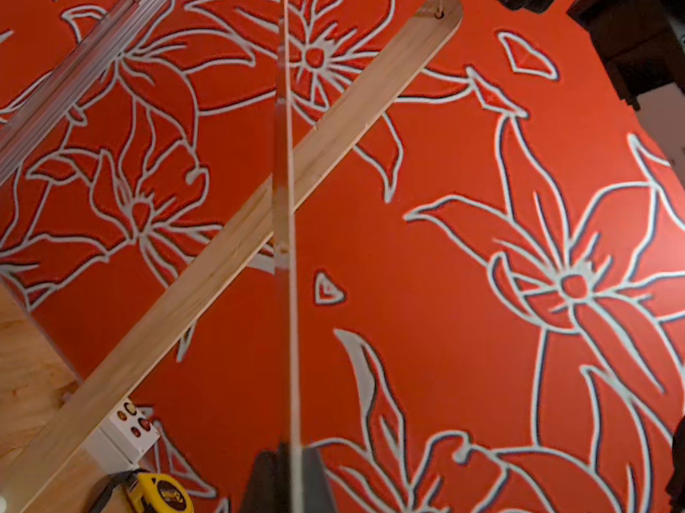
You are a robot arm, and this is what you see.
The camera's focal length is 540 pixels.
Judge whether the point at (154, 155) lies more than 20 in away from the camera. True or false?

True

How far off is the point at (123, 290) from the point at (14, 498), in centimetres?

Somewhere around 34.1 cm.

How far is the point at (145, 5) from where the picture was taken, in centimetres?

That's 68.0 cm.

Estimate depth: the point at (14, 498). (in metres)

0.372 m, roughly.

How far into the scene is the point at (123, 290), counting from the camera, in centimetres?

Its depth is about 68.8 cm.

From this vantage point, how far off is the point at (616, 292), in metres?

Close to 0.655 m.

